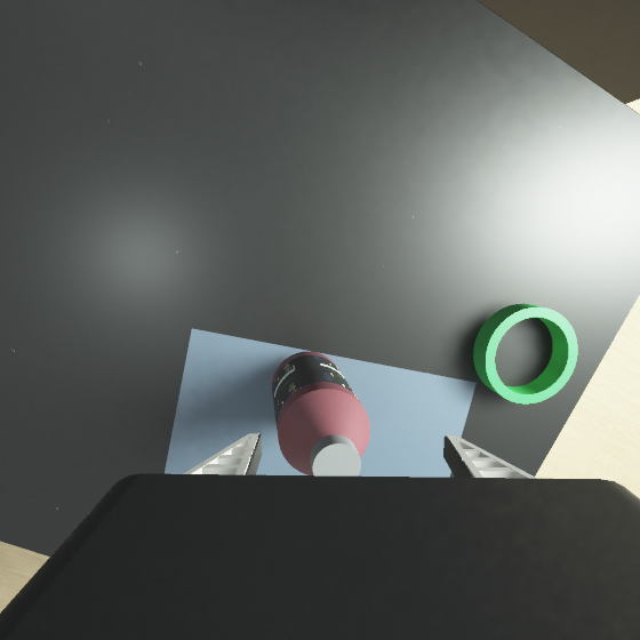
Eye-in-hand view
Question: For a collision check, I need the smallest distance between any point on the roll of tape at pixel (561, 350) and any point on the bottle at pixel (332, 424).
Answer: 13.4 cm

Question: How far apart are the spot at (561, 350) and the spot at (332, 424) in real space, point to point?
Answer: 27.8 cm

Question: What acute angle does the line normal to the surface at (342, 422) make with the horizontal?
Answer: 33°

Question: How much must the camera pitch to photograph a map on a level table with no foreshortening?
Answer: 13°

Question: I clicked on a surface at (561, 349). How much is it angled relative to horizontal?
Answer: 90°

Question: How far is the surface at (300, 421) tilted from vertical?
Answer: 33°

